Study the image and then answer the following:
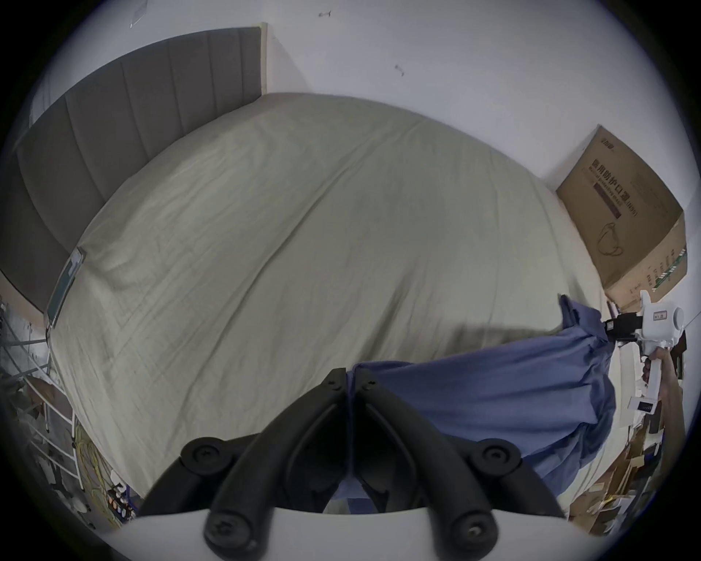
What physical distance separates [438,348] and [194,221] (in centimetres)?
33.9

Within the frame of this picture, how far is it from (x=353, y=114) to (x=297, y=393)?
68.6cm

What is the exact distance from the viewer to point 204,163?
11.61 inches

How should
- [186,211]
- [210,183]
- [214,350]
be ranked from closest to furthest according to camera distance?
[214,350] < [186,211] < [210,183]

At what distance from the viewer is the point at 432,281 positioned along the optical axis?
9.00 inches

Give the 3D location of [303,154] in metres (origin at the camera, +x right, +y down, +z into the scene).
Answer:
(-0.085, -0.230, 0.325)

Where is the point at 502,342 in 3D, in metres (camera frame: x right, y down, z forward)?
(0.186, 0.074, 0.203)

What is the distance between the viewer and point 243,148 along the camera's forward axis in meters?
0.328

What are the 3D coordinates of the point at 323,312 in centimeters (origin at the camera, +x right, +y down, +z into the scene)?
(-2.6, 2.9, 19.4)

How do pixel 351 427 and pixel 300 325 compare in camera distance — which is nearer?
pixel 351 427

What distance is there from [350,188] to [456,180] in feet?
0.799

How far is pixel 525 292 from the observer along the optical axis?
0.814 feet

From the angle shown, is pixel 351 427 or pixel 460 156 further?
pixel 460 156

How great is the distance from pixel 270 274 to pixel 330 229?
0.294 ft

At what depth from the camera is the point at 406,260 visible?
238 mm

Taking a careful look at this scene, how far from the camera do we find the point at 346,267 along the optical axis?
0.724 ft

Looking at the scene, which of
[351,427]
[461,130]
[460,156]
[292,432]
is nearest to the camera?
[292,432]

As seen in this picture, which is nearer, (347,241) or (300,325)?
(300,325)

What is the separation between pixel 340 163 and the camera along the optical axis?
0.322 meters

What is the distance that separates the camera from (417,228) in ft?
0.876

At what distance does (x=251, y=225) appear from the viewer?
0.760 feet

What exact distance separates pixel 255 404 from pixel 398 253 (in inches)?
8.53

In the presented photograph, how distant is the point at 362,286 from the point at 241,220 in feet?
0.568
